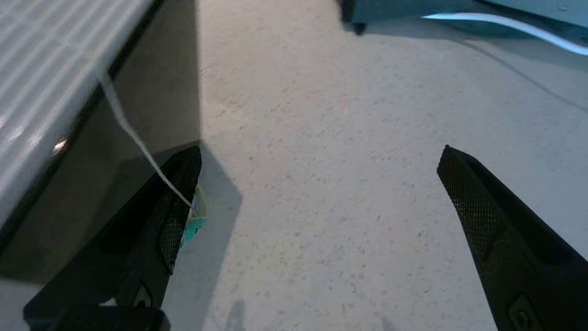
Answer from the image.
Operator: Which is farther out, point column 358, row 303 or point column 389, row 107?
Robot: point column 389, row 107
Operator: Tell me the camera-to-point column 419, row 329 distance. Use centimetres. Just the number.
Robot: 23.8
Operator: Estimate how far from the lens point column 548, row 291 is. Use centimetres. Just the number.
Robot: 6.7
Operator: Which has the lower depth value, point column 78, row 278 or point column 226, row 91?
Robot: point column 78, row 278
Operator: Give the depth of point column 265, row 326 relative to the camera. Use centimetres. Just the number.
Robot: 21.6
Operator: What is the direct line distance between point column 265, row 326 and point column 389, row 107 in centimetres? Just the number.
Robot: 22.8
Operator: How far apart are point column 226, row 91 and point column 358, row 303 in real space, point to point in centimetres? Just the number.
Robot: 20.6
